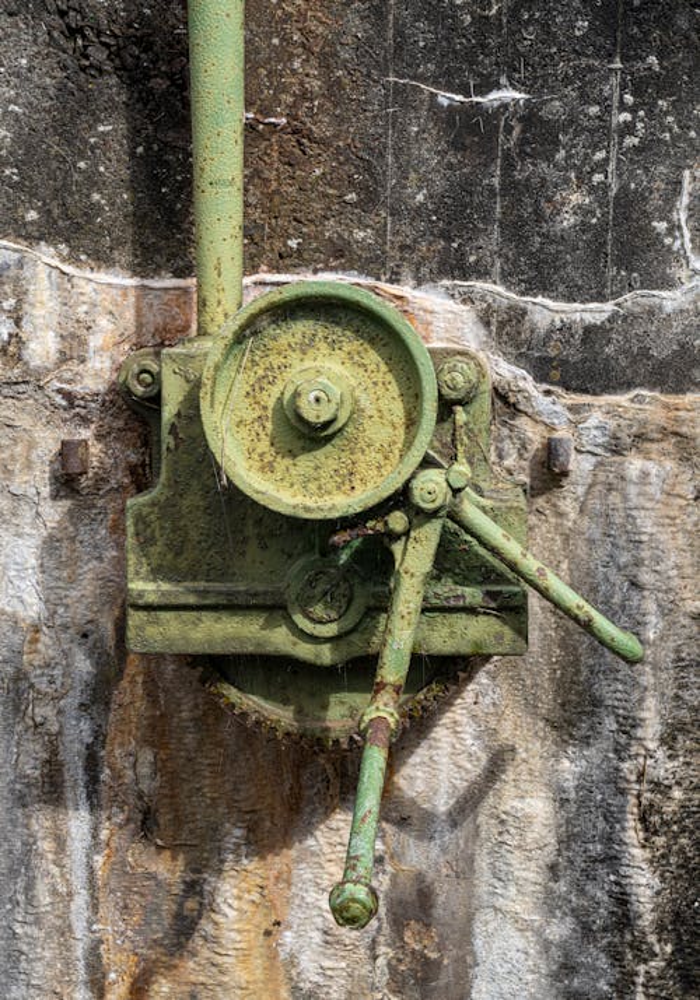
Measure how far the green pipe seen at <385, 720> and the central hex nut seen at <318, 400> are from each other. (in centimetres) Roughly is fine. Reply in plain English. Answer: The green pipe seen at <385, 720> and the central hex nut seen at <318, 400> sit about 34 centimetres from each other.
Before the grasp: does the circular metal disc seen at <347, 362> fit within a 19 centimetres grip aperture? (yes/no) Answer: no
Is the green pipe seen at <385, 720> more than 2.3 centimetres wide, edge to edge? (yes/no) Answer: yes
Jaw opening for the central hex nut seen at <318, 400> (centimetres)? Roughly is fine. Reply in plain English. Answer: In reality, the central hex nut seen at <318, 400> is 7 centimetres wide.
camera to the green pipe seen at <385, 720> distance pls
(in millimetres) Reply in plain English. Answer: Seen from the camera, the green pipe seen at <385, 720> lies at a depth of 1831 millimetres.
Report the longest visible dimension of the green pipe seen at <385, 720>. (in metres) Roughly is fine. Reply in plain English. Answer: The estimate for the length of the green pipe seen at <385, 720> is 0.44 metres.
